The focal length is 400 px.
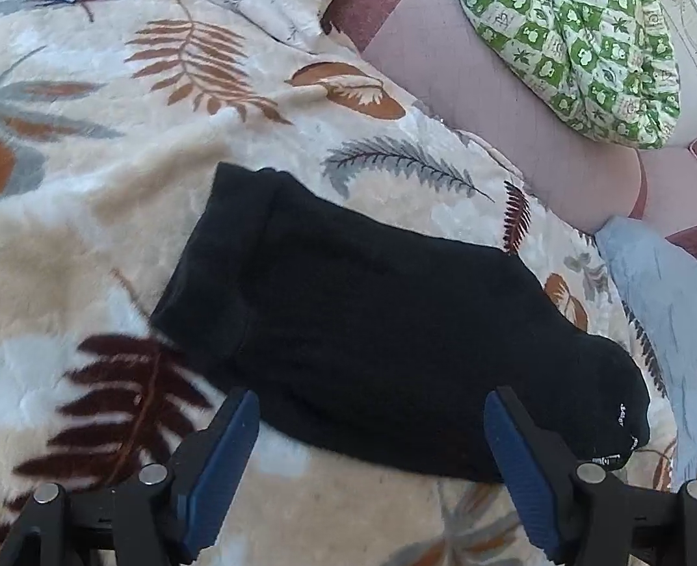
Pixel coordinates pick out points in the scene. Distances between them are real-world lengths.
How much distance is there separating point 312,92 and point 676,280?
27.35 inches

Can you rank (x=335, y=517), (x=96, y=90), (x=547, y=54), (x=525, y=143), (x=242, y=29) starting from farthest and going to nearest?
(x=525, y=143) → (x=547, y=54) → (x=242, y=29) → (x=96, y=90) → (x=335, y=517)

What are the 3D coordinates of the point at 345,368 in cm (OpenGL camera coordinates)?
(-0.2, -4.3, -19.9)

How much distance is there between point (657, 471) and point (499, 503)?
12.56 inches

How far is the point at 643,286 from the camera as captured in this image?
0.55m

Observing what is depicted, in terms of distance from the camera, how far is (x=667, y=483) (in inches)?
13.02

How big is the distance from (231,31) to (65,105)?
0.20 meters

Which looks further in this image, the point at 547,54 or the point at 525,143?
the point at 525,143

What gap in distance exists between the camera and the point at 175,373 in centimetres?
15.6

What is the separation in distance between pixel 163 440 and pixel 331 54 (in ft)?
1.41

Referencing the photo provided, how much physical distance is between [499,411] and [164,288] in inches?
5.97

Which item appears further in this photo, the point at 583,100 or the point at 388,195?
the point at 583,100

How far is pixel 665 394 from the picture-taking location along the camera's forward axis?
16.89 inches

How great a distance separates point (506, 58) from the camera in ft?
1.51

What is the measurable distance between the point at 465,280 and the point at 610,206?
1.857 ft

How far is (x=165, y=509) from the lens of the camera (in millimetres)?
65

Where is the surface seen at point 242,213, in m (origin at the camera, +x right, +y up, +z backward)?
(-0.053, 0.034, -0.192)

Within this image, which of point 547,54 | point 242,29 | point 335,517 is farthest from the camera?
point 547,54

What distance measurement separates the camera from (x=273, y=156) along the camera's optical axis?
0.877 ft

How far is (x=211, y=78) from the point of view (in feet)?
0.88

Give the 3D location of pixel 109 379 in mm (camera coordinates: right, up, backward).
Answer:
(-96, -38, -136)

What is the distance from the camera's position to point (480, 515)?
0.21m

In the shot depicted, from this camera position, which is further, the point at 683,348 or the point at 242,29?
the point at 683,348
